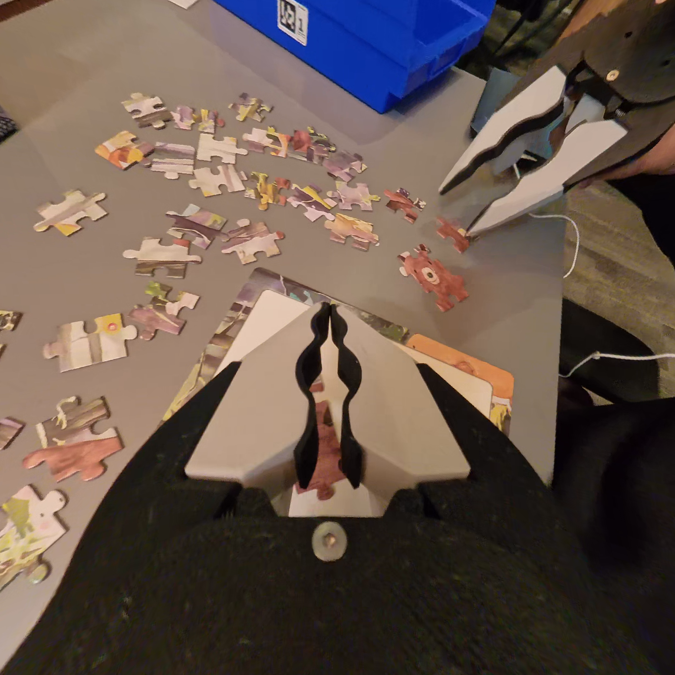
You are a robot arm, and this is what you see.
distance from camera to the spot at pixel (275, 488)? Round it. 7 centimetres.
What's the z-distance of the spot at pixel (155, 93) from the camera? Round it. I'd say 28 centimetres.
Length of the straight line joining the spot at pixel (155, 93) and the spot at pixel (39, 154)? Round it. Estimated: 12 centimetres.
